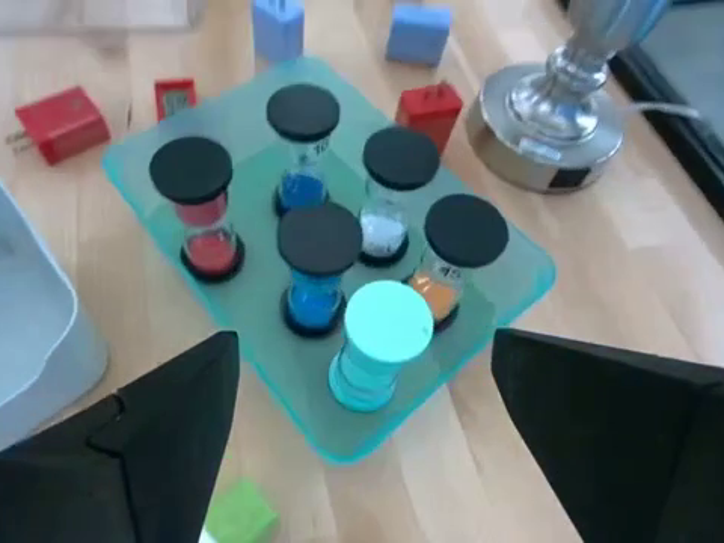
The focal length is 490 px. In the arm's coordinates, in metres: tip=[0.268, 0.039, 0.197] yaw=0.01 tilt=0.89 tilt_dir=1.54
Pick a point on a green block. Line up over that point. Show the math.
Green block: at (243, 518)
Where the gripper would land: (327, 482)
Gap right in the image ≈ -0.045 m
Gap up in the image ≈ -0.022 m
Image right, in the arm's axes = (cos(yaw), sin(yaw)) = (cos(0.01), sin(0.01)) = (1.000, 0.010)
Image up, in the arm's axes = (-sin(yaw), cos(yaw)) = (-0.010, 1.000)
Move = gap right * image right + gap up * image up = -0.045 * (1.000, 0.010) + (-0.022) * (-0.010, 1.000) = (-0.045, -0.022) m
Target = tip + move = (0.268, 0.039) + (-0.045, -0.022) = (0.223, 0.017) m
Length of the move = sqrt((-0.045)^2 + (-0.022)^2) = 0.050 m
Lined up before the move (within 0.02 m)? 0.050 >= 0.02, so no
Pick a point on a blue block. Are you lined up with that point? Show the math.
Blue block: at (414, 47)
Where the gripper would land: (327, 482)
Gap right in the image ≈ 0.081 m
Gap up in the image ≈ 0.388 m
Image right, in the arm's axes = (cos(yaw), sin(yaw)) = (cos(0.01), sin(0.01)) = (1.000, 0.010)
Image up, in the arm's axes = (-sin(yaw), cos(yaw)) = (-0.010, 1.000)
Move = gap right * image right + gap up * image up = 0.081 * (1.000, 0.010) + 0.388 * (-0.010, 1.000) = (0.077, 0.389) m
Target = tip + move = (0.268, 0.039) + (0.077, 0.389) = (0.345, 0.428) m
Length of the move = sqrt(0.077^2 + 0.389^2) = 0.397 m
Lined up (within 0.02 m)? 0.397 >= 0.02, so no
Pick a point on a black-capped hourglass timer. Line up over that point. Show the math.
Black-capped hourglass timer: at (189, 166)
Where the gripper would land: (327, 482)
Gap right in the image ≈ -0.084 m
Gap up in the image ≈ 0.152 m
Image right, in the arm's axes = (cos(yaw), sin(yaw)) = (cos(0.01), sin(0.01)) = (1.000, 0.010)
Image up, in the arm's axes = (-sin(yaw), cos(yaw)) = (-0.010, 1.000)
Move = gap right * image right + gap up * image up = -0.084 * (1.000, 0.010) + 0.152 * (-0.010, 1.000) = (-0.086, 0.151) m
Target = tip + move = (0.268, 0.039) + (-0.086, 0.151) = (0.182, 0.190) m
Length of the move = sqrt((-0.086)^2 + 0.151^2) = 0.174 m
Lined up before the move (within 0.02 m)? 0.174 >= 0.02, so no
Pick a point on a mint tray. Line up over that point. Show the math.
Mint tray: at (290, 359)
Where the gripper would land: (327, 482)
Gap right in the image ≈ -0.026 m
Gap up in the image ≈ 0.076 m
Image right, in the arm's axes = (cos(yaw), sin(yaw)) = (cos(0.01), sin(0.01)) = (1.000, 0.010)
Image up, in the arm's axes = (-sin(yaw), cos(yaw)) = (-0.010, 1.000)
Move = gap right * image right + gap up * image up = -0.026 * (1.000, 0.010) + 0.076 * (-0.010, 1.000) = (-0.027, 0.076) m
Target = tip + move = (0.268, 0.039) + (-0.027, 0.076) = (0.241, 0.115) m
Length of the move = sqrt((-0.027)^2 + 0.076^2) = 0.081 m
Lined up before the move (within 0.02 m)? 0.081 >= 0.02, so no
